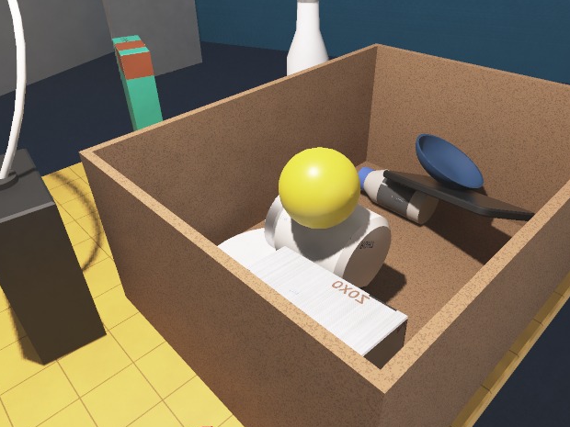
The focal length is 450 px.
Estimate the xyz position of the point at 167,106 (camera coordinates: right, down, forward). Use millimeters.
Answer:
(-720, -661, 2719)

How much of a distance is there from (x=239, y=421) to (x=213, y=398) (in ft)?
0.10

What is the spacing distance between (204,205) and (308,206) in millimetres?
168

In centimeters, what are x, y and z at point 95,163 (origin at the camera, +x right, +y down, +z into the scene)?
(-14.8, -3.9, 34.3)

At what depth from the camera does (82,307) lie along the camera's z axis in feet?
1.27

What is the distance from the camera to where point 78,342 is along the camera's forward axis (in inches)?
15.87

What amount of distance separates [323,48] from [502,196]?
30.6 cm

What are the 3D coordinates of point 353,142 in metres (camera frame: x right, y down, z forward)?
(0.095, -0.099, 0.627)

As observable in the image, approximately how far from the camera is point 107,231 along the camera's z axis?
40.2 centimetres

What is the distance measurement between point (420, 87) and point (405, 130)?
0.205 ft

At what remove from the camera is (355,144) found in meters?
0.63

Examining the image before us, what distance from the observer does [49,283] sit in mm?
357

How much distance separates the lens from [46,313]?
369 mm

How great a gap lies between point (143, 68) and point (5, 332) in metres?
0.36

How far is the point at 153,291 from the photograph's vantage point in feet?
1.23

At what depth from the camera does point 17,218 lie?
1.039 ft

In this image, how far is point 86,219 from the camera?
0.57 metres
